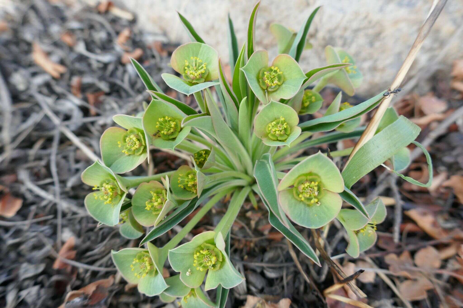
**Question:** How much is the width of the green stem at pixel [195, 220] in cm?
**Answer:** Probably around 0.3 cm.

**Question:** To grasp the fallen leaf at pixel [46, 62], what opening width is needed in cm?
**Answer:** About 0.7 cm.

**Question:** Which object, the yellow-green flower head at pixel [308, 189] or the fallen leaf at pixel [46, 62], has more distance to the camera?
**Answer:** Looks like the fallen leaf.

